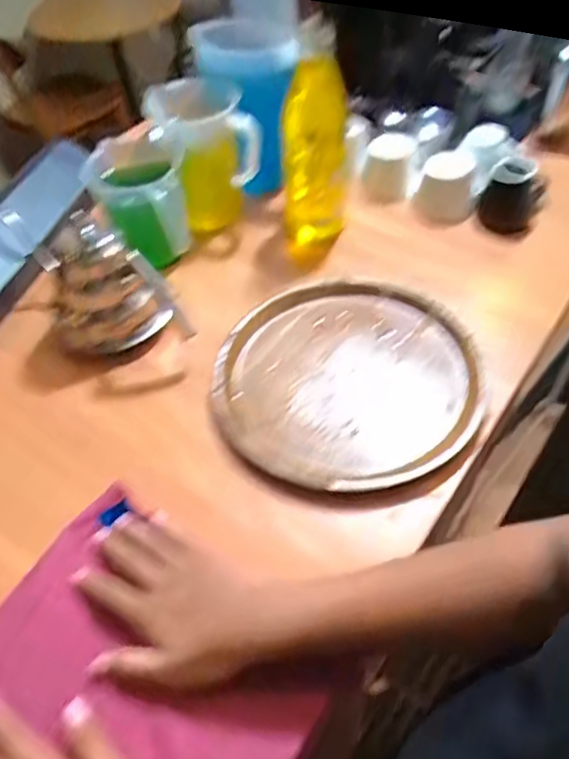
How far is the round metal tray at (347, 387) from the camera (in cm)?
64.5
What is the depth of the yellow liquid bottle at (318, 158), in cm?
76.7
